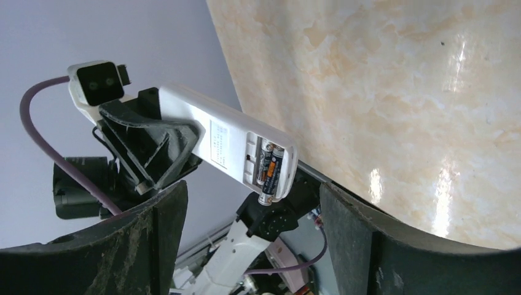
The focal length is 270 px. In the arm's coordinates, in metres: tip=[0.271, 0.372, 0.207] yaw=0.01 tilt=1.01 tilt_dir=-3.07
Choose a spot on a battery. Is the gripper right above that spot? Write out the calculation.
Battery: pixel (265, 152)
Where the gripper would land: (456, 74)
Offset right in the picture ≈ -0.026 m
Offset up in the picture ≈ -0.016 m
Picture right, in the arm's axes = (cos(yaw), sin(yaw)) = (cos(0.01), sin(0.01)) = (1.000, 0.010)
Picture up, in the arm's axes = (-sin(yaw), cos(yaw)) = (-0.010, 1.000)
Move = offset right * picture right + offset up * picture up = -0.026 * (1.000, 0.010) + (-0.016) * (-0.010, 1.000) = (-0.026, -0.016) m
Goal = tip + move = (0.271, 0.372) + (-0.026, -0.016) = (0.245, 0.356) m
Distance to move = sqrt((-0.026)^2 + (-0.016)^2) = 0.031 m
Lined up (within 0.02 m)? 0.031 >= 0.02, so no
